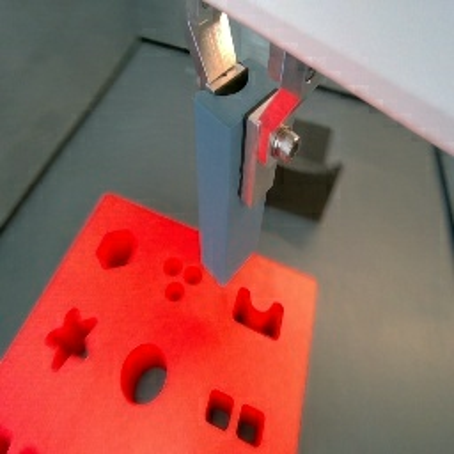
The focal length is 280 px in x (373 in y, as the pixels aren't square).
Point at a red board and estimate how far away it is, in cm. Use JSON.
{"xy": [133, 295], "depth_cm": 24.5}
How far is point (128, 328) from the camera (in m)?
0.231
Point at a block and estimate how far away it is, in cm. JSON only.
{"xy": [231, 231], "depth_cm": 15.6}
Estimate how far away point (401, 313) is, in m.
0.305
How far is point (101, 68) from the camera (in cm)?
45.6
